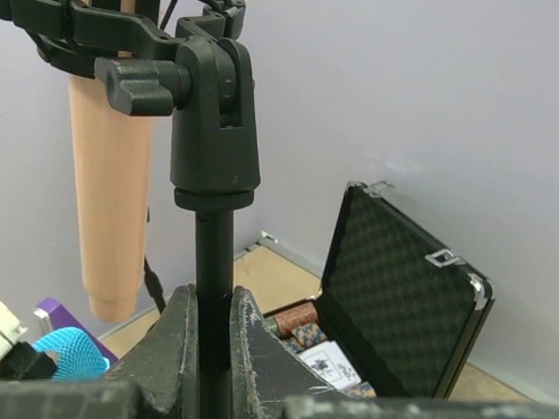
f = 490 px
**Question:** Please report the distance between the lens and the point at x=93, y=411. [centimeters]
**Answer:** 3.1 cm

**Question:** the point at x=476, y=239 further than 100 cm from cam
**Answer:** no

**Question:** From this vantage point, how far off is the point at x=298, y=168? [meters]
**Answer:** 0.919 m

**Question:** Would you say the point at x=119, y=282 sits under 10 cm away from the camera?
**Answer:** no

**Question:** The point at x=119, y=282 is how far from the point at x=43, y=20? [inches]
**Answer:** 5.1 in

